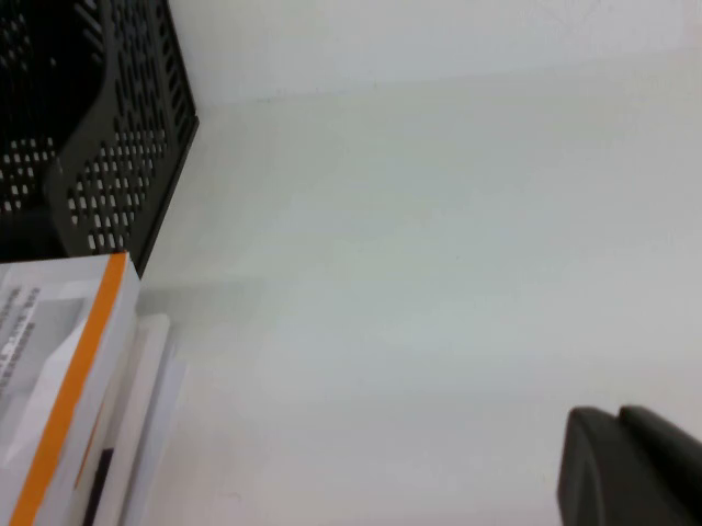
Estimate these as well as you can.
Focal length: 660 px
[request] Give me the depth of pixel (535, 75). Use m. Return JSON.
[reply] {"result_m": 0.574}
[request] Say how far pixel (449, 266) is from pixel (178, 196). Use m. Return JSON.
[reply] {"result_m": 0.210}
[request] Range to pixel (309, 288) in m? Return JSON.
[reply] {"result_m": 0.388}
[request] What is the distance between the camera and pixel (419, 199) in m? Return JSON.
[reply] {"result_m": 0.449}
